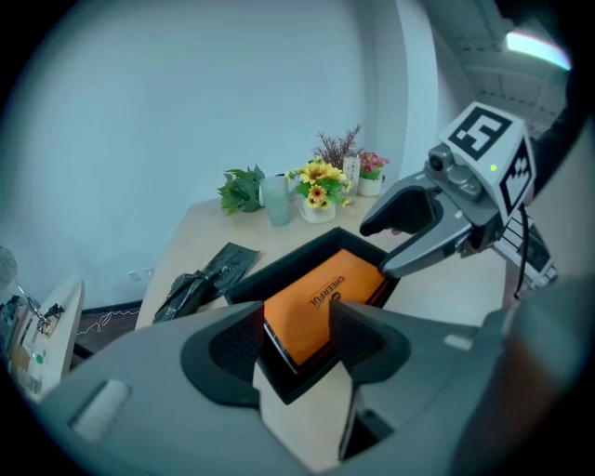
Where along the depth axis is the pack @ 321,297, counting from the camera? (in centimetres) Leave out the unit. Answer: 14.6
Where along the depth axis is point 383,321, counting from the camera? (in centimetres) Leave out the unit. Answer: 5.2
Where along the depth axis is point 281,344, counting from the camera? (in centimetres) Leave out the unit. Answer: 10.9
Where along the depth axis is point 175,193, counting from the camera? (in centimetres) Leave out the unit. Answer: 62.7
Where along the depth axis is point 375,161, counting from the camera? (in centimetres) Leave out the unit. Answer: 48.1
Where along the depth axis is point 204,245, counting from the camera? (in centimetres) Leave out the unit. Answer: 36.2
